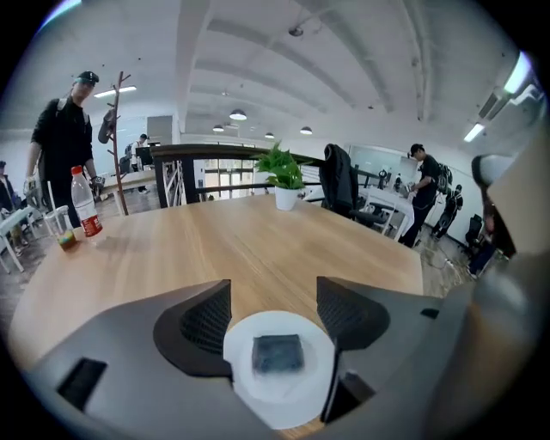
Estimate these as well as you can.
(1) What is the Euclidean distance between the surface at (283, 159) and the white pot at (284, 198)?
Solution: I get 16.1 centimeters.
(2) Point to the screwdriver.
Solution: I can't tell, because I don't see any screwdriver.
(3) Straight-line distance, the surface at (247, 274) to the surface at (296, 225)?
Solution: About 26.5 centimeters.
